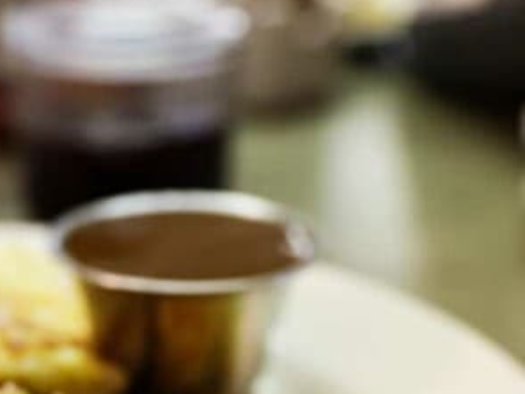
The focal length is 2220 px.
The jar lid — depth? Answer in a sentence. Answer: The photo places the jar lid at a depth of 648mm.
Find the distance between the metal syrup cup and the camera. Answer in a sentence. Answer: From the lens, the metal syrup cup is about 534mm away.
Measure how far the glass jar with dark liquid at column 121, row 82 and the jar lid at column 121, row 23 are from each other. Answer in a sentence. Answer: The estimated distance from the jar lid at column 121, row 23 to the glass jar with dark liquid at column 121, row 82 is 18mm.
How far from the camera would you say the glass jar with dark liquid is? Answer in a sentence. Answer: The glass jar with dark liquid lies at roughly 645mm from the camera.
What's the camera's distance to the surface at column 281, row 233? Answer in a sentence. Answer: The surface at column 281, row 233 appears at a camera distance of 560mm.
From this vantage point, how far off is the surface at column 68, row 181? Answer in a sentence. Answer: The z-distance from the camera to the surface at column 68, row 181 is 663mm.
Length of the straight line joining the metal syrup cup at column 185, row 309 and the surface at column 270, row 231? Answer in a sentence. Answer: The metal syrup cup at column 185, row 309 and the surface at column 270, row 231 are 41mm apart.
